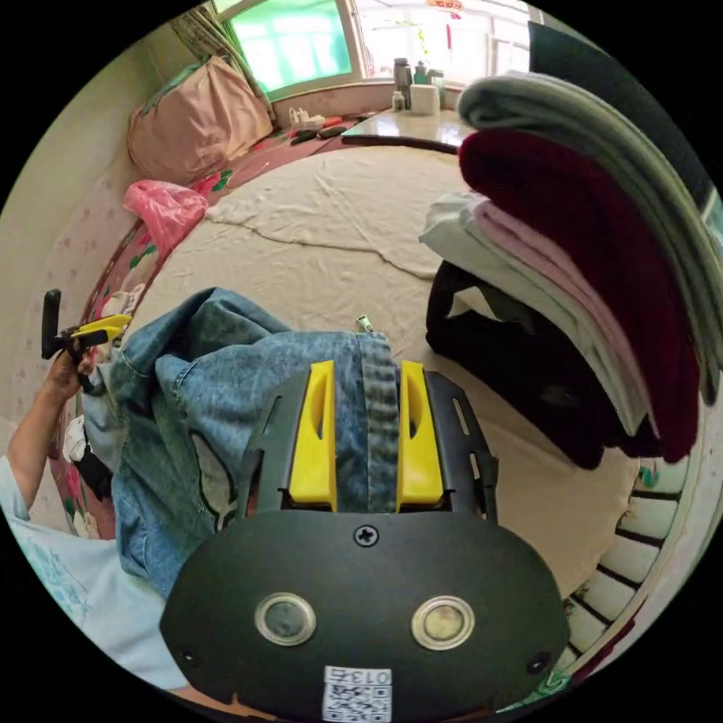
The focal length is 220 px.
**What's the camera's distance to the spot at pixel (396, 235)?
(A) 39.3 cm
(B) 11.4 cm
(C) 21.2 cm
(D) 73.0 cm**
A

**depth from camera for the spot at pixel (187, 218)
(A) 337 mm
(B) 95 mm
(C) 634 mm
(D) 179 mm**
C

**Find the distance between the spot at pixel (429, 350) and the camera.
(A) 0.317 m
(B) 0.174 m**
A

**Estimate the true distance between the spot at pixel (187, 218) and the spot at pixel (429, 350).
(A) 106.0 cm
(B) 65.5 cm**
A

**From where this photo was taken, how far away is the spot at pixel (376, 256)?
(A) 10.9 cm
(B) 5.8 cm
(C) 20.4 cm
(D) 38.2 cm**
D

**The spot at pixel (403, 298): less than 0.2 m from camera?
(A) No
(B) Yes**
A

